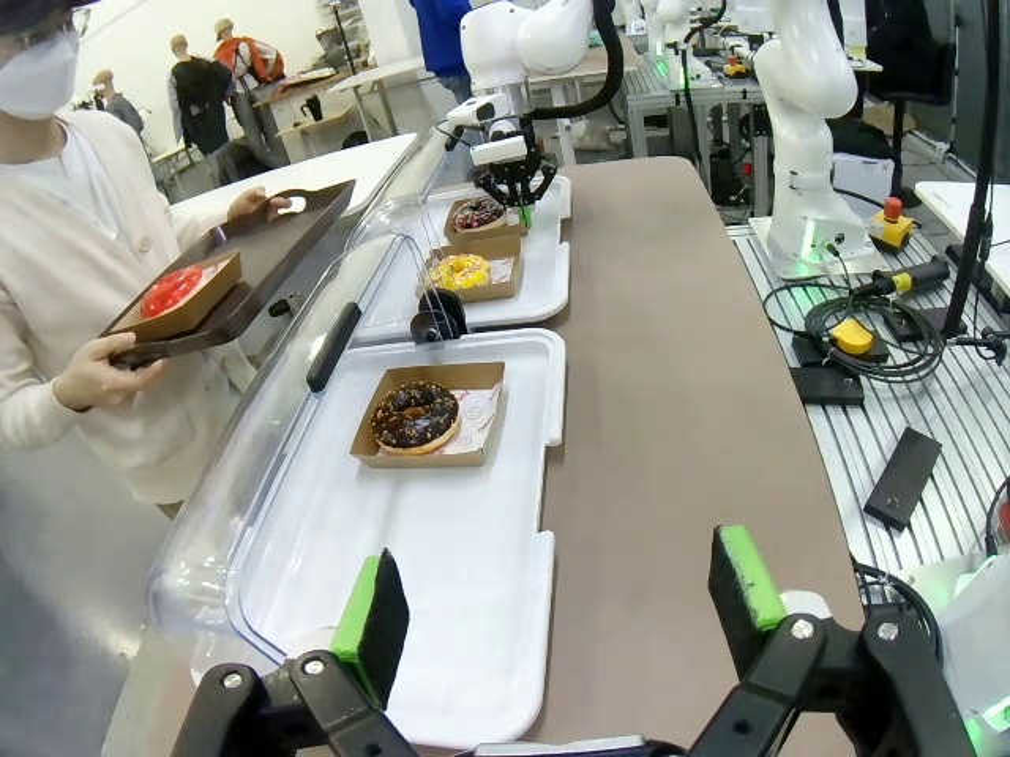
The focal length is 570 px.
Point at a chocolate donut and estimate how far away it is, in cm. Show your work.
Pixel: (415, 418)
Endpoints: (371, 418), (458, 418)
Size in the image = 458 − 371 = 87 px
Real size ≈ 9.2 cm
Distance = focal length × real size / size in the image = 570 × 9.2 / 87 = 60.3 cm
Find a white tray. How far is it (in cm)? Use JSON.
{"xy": [464, 536], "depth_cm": 48.7}
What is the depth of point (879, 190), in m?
1.951
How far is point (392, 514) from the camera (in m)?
0.523
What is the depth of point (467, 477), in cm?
53.9
